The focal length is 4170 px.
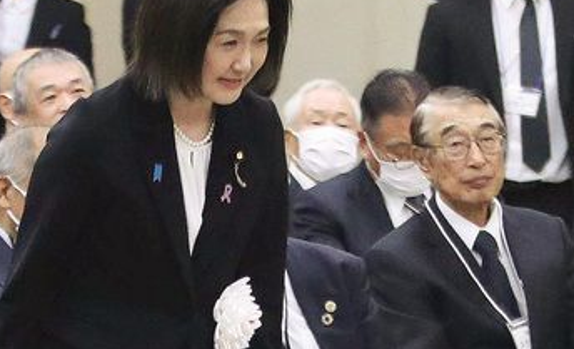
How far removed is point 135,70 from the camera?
696 cm

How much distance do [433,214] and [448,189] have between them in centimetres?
9

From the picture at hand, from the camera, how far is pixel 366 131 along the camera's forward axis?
1223 cm

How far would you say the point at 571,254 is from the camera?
10.7m

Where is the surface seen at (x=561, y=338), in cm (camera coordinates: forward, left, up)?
(1055, -69, -41)

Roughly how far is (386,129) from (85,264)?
17.0 ft

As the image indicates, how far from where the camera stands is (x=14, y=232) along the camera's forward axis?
9878mm

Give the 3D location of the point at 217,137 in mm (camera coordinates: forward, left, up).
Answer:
(7133, 118, 63)

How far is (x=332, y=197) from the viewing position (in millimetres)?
11930

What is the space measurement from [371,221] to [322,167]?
5.19 feet

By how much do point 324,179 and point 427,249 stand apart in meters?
2.95

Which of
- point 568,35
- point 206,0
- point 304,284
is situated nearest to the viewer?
point 206,0

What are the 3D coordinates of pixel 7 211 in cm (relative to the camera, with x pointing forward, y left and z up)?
(985, 66, -9)

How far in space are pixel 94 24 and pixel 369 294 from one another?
9265 millimetres

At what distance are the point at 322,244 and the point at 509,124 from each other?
2.26m

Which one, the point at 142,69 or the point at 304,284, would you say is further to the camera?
the point at 304,284

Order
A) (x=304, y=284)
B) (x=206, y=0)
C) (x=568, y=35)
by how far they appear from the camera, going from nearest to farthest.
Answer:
(x=206, y=0)
(x=304, y=284)
(x=568, y=35)

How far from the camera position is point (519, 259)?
1052cm

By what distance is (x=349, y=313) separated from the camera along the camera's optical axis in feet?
34.0

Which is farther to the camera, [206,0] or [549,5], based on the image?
[549,5]

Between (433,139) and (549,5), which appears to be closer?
(433,139)

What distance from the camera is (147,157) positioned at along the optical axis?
695 centimetres

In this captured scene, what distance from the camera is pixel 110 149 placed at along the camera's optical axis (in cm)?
690
